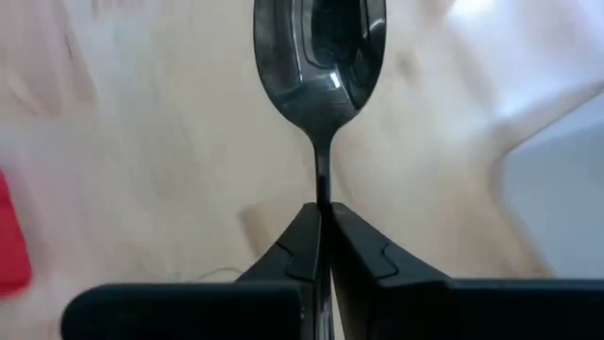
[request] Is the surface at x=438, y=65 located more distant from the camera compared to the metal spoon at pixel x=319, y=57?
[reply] yes
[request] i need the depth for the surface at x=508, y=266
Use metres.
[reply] 0.176 metres
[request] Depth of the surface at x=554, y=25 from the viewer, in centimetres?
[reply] 21.8 centimetres
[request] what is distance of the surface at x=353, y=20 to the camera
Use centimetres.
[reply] 9.6 centimetres
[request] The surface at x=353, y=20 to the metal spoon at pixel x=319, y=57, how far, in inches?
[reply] 0.6 inches
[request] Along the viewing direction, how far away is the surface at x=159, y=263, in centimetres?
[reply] 14.7 centimetres
